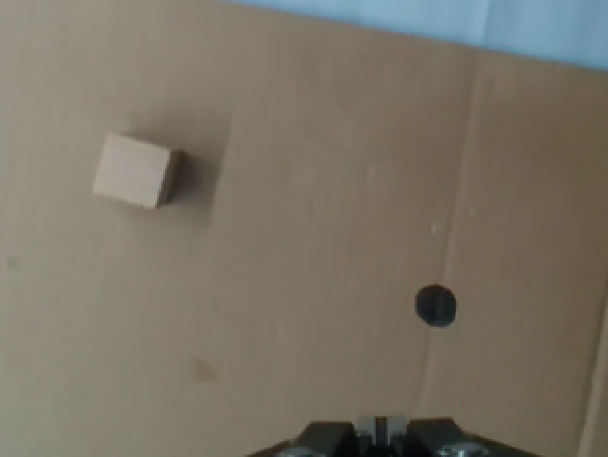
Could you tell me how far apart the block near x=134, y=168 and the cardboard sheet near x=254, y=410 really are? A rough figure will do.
0.14 metres

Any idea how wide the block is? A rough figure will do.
0.03 metres

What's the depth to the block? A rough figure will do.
0.43 metres

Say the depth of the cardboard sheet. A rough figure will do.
0.45 metres

